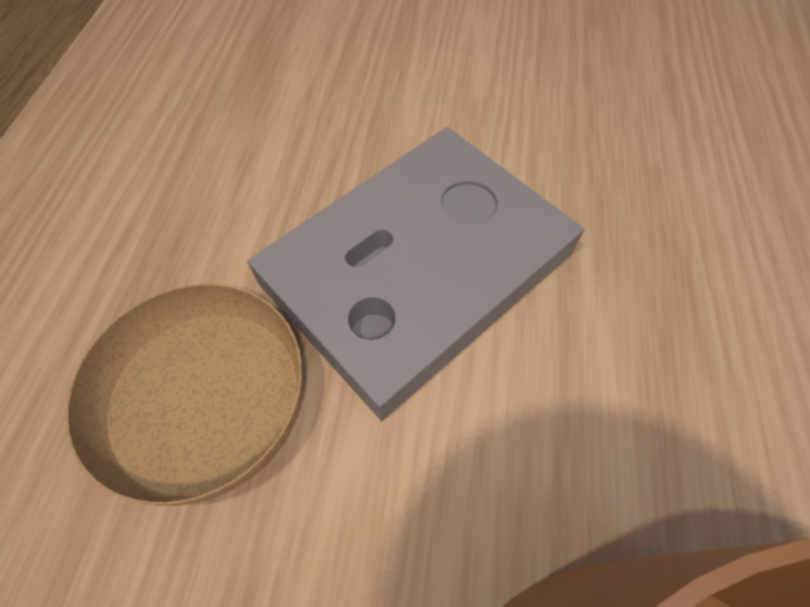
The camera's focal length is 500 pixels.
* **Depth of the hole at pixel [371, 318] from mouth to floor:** 22 mm
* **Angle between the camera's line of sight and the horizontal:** 61°
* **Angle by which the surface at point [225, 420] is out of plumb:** 90°
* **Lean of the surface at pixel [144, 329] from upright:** 20°
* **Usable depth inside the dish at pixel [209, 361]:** 26 mm
